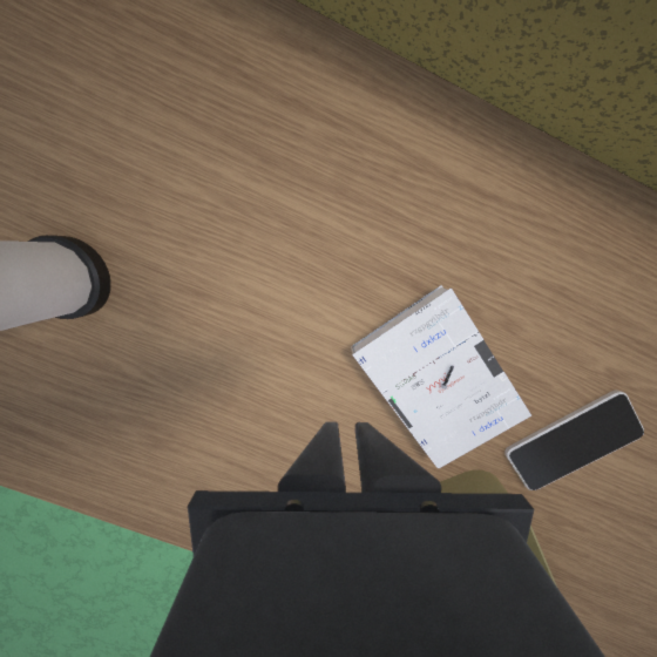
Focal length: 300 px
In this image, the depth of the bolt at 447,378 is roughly 32 centimetres.
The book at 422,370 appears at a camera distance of 32 centimetres.
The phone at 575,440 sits 37 centimetres from the camera.
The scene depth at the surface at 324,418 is 37 centimetres.
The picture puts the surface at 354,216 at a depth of 31 centimetres.
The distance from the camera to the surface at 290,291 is 33 centimetres.
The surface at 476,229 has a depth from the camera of 31 centimetres.
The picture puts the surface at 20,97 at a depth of 29 centimetres.
